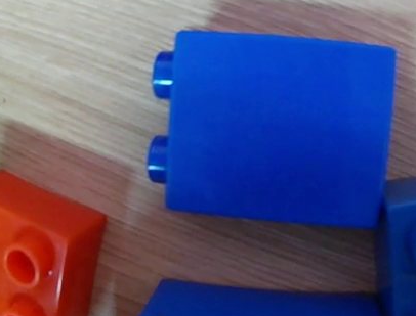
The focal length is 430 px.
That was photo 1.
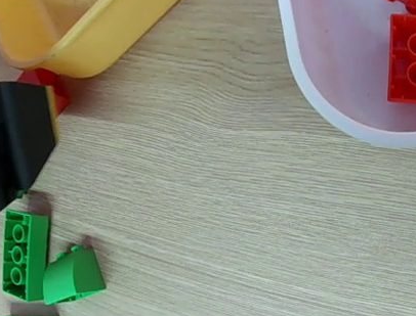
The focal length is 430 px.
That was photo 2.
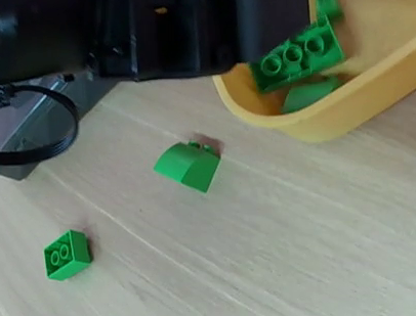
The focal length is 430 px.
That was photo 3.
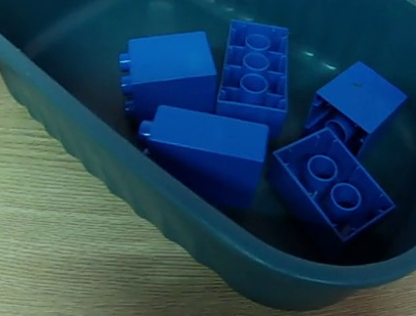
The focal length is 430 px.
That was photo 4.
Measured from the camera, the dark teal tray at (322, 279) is 4.0 inches away.
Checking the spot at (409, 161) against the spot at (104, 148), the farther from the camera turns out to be the spot at (409, 161).
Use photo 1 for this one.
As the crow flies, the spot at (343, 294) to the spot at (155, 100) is 2.3 inches.
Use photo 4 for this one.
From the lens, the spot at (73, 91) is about 8.7 inches away.
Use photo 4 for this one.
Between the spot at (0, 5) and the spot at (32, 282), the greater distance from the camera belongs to the spot at (0, 5).
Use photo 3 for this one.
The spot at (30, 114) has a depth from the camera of 16.6 inches.
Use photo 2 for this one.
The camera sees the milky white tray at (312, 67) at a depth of 7.2 inches.
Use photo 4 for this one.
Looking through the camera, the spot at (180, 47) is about 7.8 inches away.
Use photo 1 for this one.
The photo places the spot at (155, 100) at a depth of 3.5 inches.
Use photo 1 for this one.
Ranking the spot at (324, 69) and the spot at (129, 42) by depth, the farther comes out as the spot at (129, 42).
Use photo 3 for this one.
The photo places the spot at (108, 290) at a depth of 14.1 inches.
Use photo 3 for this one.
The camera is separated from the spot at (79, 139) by 17.7 inches.
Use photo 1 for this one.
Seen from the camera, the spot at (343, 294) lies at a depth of 3.4 inches.
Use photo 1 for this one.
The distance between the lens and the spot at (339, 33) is 3.2 inches.
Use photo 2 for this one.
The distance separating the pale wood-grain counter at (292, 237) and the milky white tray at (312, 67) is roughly 3.8 inches.
